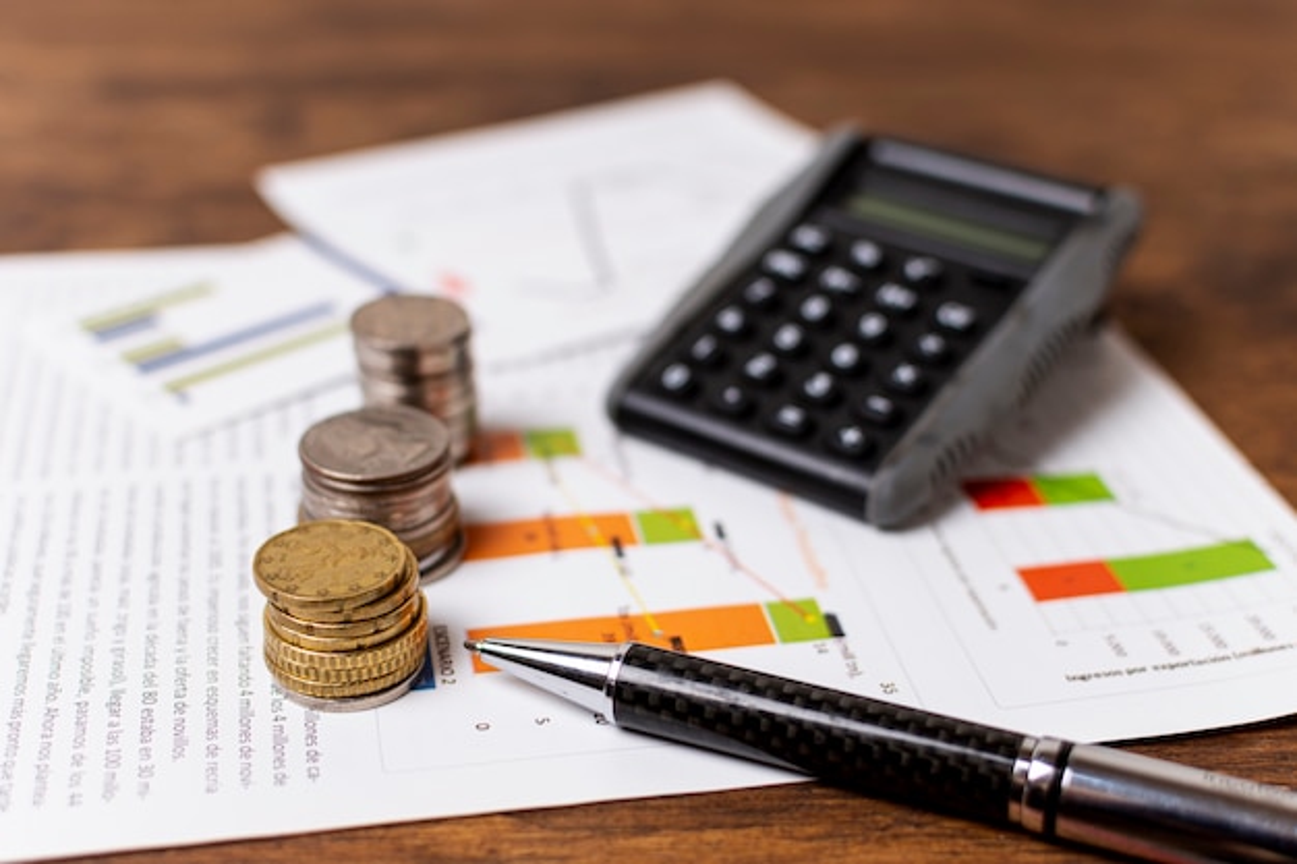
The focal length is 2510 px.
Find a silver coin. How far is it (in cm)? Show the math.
Position in the image: (376, 444)
Endpoints: (299, 450), (448, 440)
Apparent size = √((448 - 299)² + (450 - 440)²) = 149 px
Actual size ≈ 2.5 cm
Distance from the camera = focal length × actual size / apparent size = 2510 × 2.5 / 149 = 42.1 cm
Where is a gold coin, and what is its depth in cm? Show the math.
Position in the image: (349, 657)
Endpoints: (272, 664), (425, 647)
Apparent size = √((425 - 272)² + (664 - 647)²) = 154 px
Actual size ≈ 2.3 cm
Distance from the camera = focal length × actual size / apparent size = 2510 × 2.3 / 154 = 37.5 cm
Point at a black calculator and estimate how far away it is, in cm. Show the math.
Position in the image: (875, 324)
Endpoints: (639, 436), (1132, 195)
Apparent size = √((1132 - 639)² + (436 - 195)²) = 549 px
Actual size ≈ 10.1 cm
Distance from the camera = focal length × actual size / apparent size = 2510 × 10.1 / 549 = 46.2 cm
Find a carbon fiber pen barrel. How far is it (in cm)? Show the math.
Position in the image: (817, 732)
Endpoints: (618, 682), (1012, 782)
Apparent size = √((1012 - 618)² + (782 - 682)²) = 406 px
Actual size ≈ 6.0 cm
Distance from the camera = focal length × actual size / apparent size = 2510 × 6.0 / 406 = 37.1 cm
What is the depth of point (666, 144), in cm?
58.1
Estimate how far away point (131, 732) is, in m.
0.376
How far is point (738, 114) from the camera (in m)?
0.598
